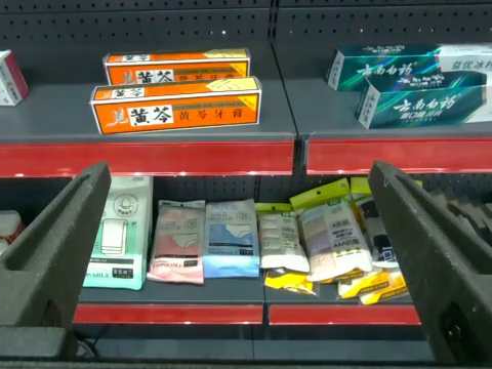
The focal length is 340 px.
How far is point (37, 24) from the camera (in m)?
0.59
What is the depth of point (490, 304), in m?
0.07
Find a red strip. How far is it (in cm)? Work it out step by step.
Location: (485, 154)
Endpoints: (424, 139), (424, 172)
Apparent span = 172 - 139 = 33 px
True span ≈ 3.8 cm
Depth = focal length · true span / apparent span = 340 · 3.8 / 33 = 39.2 cm
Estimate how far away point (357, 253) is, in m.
0.67
